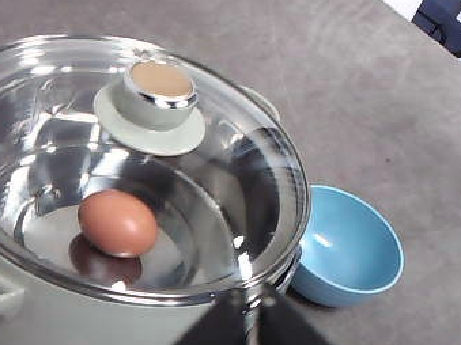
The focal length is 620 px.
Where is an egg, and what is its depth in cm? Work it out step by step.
Position in the image: (116, 220)
Opposite edges: (83, 200), (153, 247)
Span in pixels = √((153 - 83)² + (247 - 200)²) = 84 px
Real span ≈ 5.8 cm
Distance from the camera = focal length · real span / span in pixels = 620 · 5.8 / 84 = 42.8 cm
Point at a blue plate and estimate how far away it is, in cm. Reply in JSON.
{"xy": [352, 261], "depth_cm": 55.8}
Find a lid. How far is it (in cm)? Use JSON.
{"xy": [44, 122], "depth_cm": 45.0}
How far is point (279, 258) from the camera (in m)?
0.381
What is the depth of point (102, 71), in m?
0.464
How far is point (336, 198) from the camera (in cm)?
57.4
